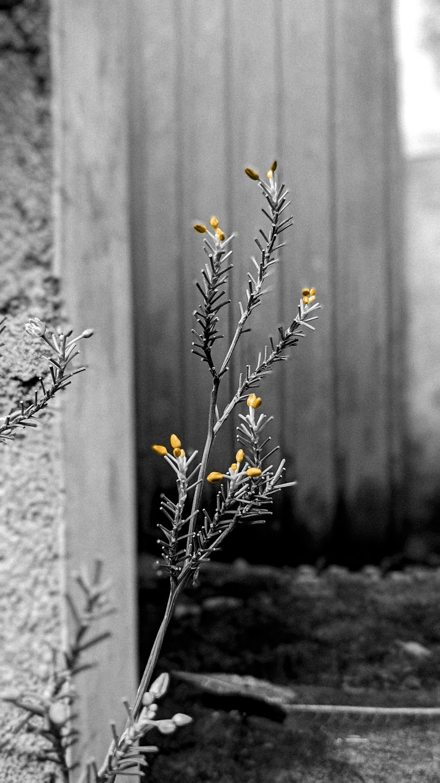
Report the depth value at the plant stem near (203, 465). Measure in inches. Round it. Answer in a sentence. Measured from the camera, the plant stem near (203, 465) is 14 inches away.
